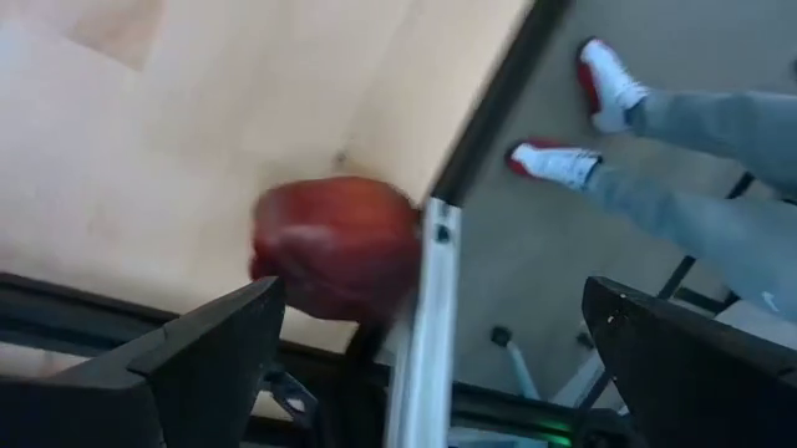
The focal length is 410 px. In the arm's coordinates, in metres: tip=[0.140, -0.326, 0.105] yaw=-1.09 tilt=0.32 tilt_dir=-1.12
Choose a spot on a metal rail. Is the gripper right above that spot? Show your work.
Metal rail: at (429, 325)
Spot straight below the gripper: (383, 228)
Offset right in the image ≈ 0.021 m
Offset up in the image ≈ -0.051 m
Image right, in the arm's axes = (cos(yaw), sin(yaw)) = (cos(-1.09), sin(-1.09)) = (0.462, -0.887)
Image up, in the arm's axes = (-sin(yaw), cos(yaw)) = (0.887, 0.462)
Move = offset right · image right + offset up · image up = 0.021 · (0.462, -0.887) + (-0.051) · (0.887, 0.462) = (-0.036, -0.042) m
New position = tip + move = (0.140, -0.326) + (-0.036, -0.042) = (0.104, -0.368) m
Length of the move = √((-0.036)² + (-0.042)²) = 0.055 m
Lined up (within 0.02 m)? 0.055 ≥ 0.02, so no
